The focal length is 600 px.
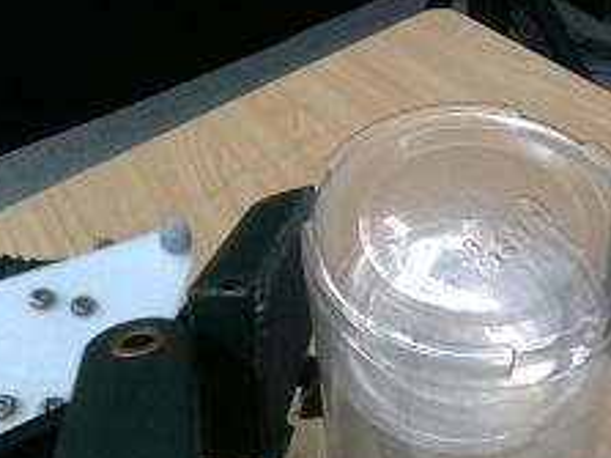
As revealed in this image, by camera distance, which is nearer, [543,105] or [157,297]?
[157,297]

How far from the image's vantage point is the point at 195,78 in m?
1.448

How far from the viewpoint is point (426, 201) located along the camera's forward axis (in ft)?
0.294

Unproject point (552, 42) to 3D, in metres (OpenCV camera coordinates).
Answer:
(0.573, -0.436, 1.304)

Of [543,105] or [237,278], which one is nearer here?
[237,278]

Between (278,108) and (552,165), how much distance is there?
14.99 inches

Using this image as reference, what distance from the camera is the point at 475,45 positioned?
47.2 cm

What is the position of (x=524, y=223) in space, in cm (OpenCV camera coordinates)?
(3.3, -0.1, 8.5)

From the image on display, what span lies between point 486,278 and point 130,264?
77 millimetres

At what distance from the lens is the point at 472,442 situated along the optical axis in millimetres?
82

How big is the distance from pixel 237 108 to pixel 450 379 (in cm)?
41.0

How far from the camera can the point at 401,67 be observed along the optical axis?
1.536 ft

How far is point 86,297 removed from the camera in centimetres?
12.1

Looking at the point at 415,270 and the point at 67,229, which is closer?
the point at 415,270

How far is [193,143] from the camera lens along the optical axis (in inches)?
17.45

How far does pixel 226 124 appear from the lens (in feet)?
1.483

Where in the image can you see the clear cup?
(478, 292)
